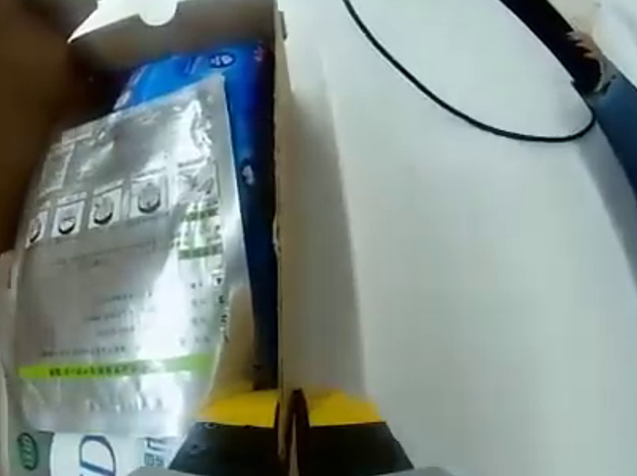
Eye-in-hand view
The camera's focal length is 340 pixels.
From the camera, how far is the surface at (223, 261)? Round it.
11 cm.
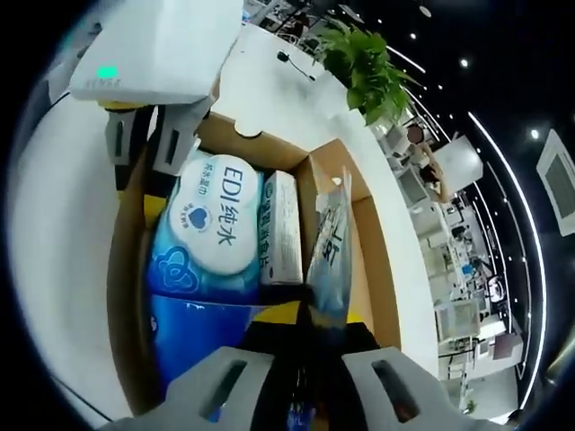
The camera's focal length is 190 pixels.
From the camera, how far is the surface at (217, 221)? Round it.
13 cm.
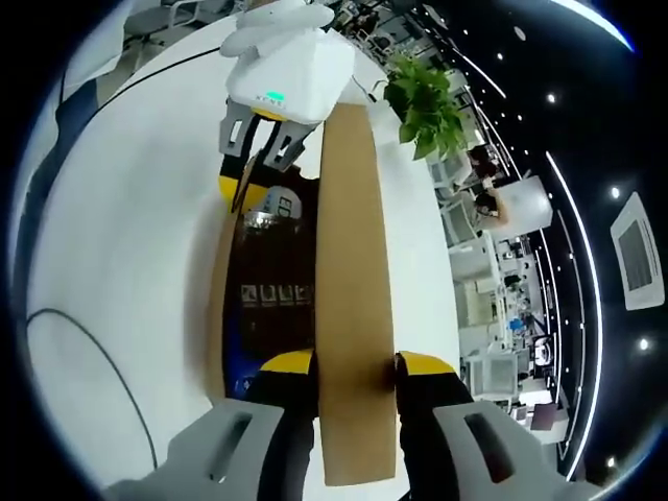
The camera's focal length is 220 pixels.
From the camera, how far is the surface at (528, 308)? Round it.
364 cm.
